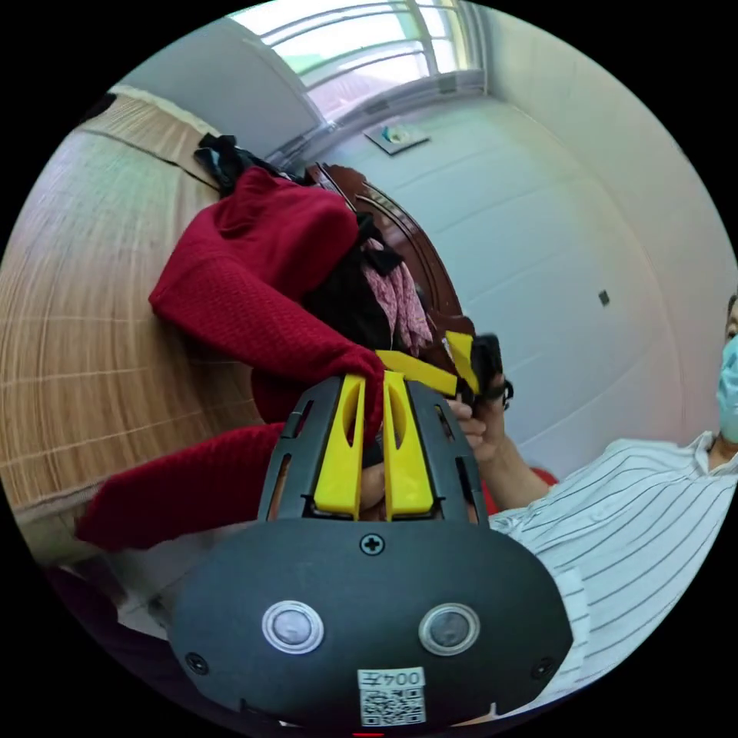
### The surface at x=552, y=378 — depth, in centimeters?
117.5 centimeters

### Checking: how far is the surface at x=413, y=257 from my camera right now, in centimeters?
129.2 centimeters

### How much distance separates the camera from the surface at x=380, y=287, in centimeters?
71.5 centimeters

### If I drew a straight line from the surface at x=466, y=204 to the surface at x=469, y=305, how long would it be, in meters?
0.806 meters

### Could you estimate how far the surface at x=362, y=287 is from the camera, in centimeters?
66.6 centimeters

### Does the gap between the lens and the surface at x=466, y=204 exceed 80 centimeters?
Yep

